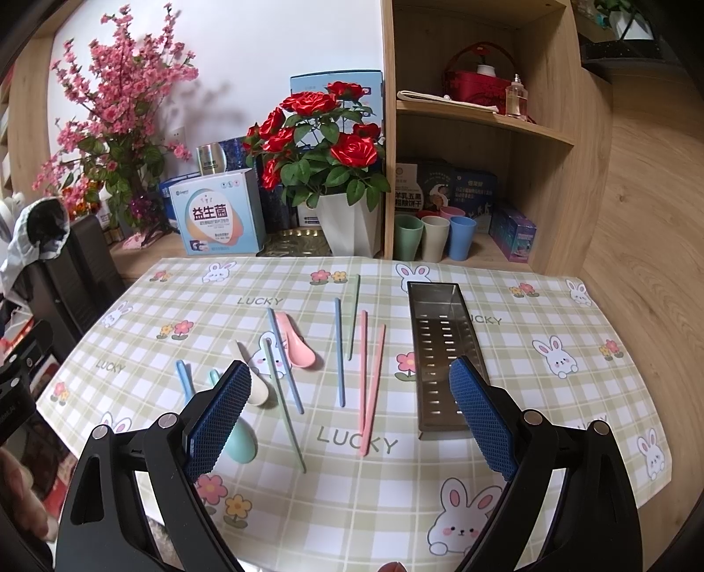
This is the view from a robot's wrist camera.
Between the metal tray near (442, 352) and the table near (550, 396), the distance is 191 mm.
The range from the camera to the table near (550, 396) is 296 mm.
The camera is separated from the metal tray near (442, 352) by 390 mm.
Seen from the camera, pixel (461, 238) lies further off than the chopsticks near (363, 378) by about 268 mm.
